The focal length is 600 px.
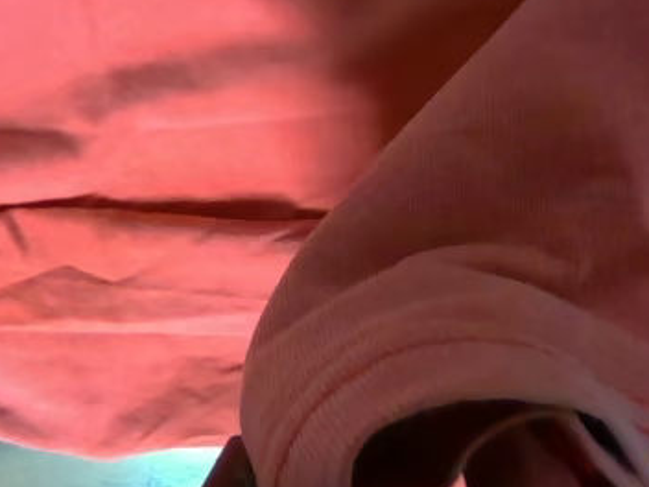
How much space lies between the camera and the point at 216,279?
0.178 metres

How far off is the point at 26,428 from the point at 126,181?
3.88 inches

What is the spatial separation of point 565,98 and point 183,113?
0.305 feet

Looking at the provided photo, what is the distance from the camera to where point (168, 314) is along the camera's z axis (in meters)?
0.180

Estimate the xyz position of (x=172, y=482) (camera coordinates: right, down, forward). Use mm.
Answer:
(-59, 92, 224)

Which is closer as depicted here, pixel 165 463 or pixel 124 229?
pixel 124 229

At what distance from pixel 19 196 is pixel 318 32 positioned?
0.092m

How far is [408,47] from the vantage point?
160mm

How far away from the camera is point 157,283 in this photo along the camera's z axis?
0.177 metres

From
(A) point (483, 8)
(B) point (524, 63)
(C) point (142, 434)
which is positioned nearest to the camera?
(B) point (524, 63)

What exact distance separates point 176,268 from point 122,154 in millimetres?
37

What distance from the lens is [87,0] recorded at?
14.6 centimetres

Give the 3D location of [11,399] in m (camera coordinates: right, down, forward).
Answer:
(-0.106, 0.053, 0.193)

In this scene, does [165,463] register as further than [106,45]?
Yes

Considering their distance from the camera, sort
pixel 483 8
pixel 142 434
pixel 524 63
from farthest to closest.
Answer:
pixel 142 434
pixel 483 8
pixel 524 63

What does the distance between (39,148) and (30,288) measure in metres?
0.043

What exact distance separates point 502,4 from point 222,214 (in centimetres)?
9.3

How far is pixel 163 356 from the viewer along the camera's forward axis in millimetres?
193

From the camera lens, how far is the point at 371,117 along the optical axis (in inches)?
6.50

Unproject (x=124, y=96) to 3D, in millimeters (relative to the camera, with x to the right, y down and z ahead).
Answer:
(-53, -39, 155)

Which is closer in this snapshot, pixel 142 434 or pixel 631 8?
pixel 631 8

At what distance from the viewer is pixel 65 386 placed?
0.194 metres

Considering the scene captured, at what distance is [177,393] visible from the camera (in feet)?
0.652
